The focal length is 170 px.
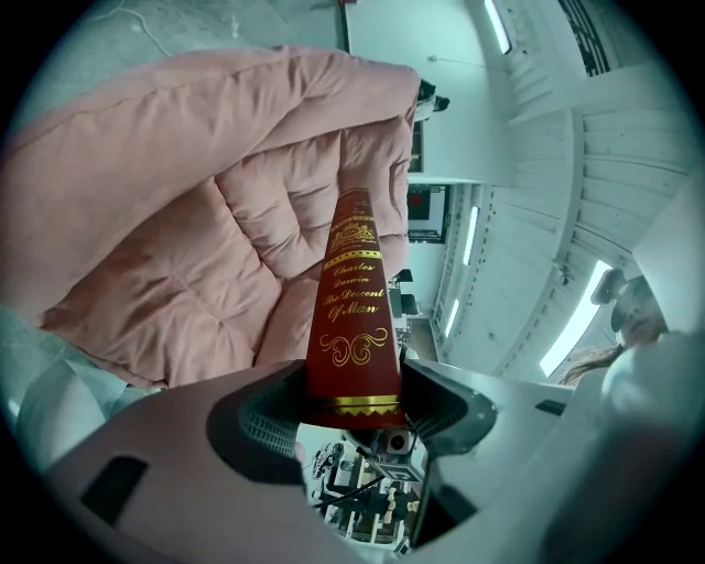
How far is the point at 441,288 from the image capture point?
4737 mm

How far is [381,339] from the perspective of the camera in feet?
0.27

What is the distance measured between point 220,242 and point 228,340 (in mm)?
210

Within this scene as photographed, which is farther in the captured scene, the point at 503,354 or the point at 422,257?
the point at 422,257

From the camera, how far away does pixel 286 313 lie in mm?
416

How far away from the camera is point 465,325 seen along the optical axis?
3.61m

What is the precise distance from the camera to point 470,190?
3002 mm

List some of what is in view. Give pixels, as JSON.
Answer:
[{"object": "pink cushion", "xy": [164, 220]}]

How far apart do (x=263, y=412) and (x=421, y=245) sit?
4.76 metres

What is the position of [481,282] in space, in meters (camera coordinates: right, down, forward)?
(2.656, 0.098, 3.035)

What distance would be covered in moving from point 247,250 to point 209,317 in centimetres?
18.0

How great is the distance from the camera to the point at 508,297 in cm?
213.2

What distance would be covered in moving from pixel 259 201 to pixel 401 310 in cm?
253.2

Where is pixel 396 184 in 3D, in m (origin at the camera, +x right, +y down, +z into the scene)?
(0.110, -0.259, 0.419)

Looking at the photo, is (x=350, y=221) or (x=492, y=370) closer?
(x=350, y=221)

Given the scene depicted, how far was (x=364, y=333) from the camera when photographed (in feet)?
0.27

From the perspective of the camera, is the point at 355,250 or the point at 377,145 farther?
the point at 377,145

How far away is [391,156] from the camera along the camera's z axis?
1.176 feet
